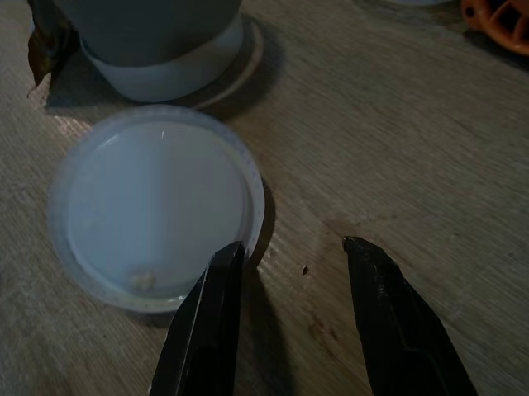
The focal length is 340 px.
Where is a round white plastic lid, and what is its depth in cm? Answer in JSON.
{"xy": [160, 187], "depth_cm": 12.5}
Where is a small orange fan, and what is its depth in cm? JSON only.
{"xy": [502, 20], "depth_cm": 13.5}
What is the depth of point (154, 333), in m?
0.114
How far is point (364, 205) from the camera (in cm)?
12.4
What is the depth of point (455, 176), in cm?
12.3
